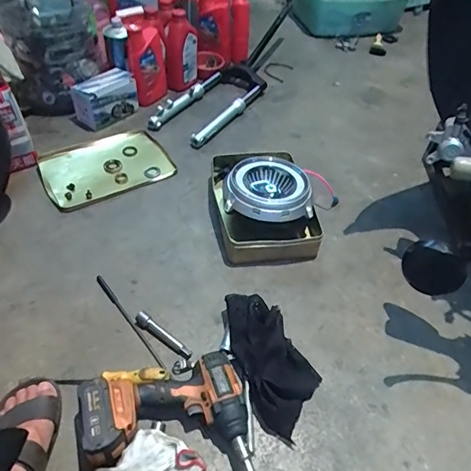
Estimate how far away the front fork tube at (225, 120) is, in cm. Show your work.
Edge pixels: (191, 145), (261, 88)
Real size across the line of sight ~ 26.1 cm
Apparent size = sqrt((261 - 191)**2 + (145 - 88)**2) = 90 px
Focal length ~ 420 px
Distance = focal length * real size / apparent size = 420 * 26.1 / 90 = 121.8 cm
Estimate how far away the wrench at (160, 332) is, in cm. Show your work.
Edge pixels: (136, 314), (189, 359)
Real size across the line of sight ~ 12.4 cm
Apparent size = sqrt((189 - 136)**2 + (359 - 314)**2) = 70 px
Distance = focal length * real size / apparent size = 420 * 12.4 / 70 = 74.4 cm
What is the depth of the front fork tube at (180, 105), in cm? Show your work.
Edge pixels: (147, 126), (220, 72)
Real size across the line of sight ~ 26.5 cm
Apparent size = sqrt((220 - 147)**2 + (126 - 72)**2) = 91 px
Distance = focal length * real size / apparent size = 420 * 26.5 / 91 = 122.3 cm
